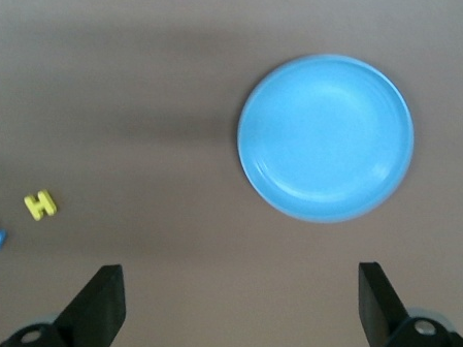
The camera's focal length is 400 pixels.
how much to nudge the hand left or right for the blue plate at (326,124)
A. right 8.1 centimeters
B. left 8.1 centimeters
A
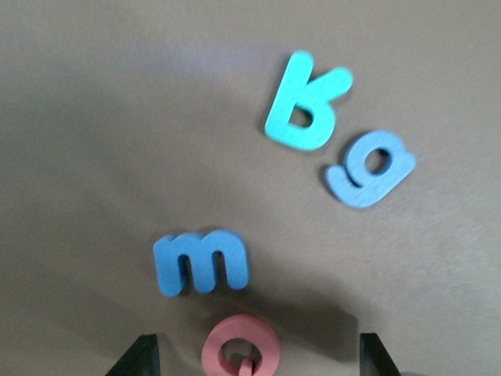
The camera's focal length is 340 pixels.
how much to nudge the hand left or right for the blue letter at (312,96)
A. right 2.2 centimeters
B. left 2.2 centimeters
A
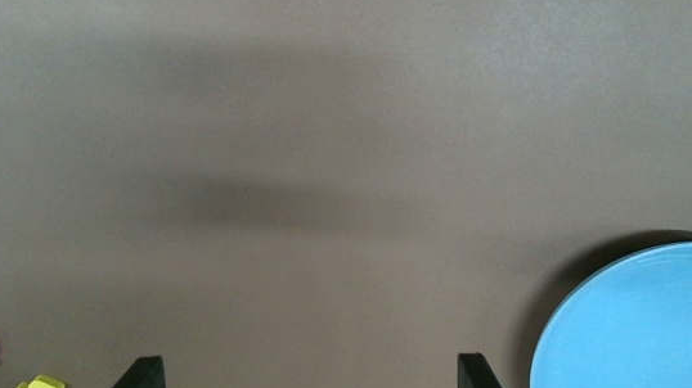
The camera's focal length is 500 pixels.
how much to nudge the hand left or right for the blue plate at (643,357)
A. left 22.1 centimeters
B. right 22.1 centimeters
B
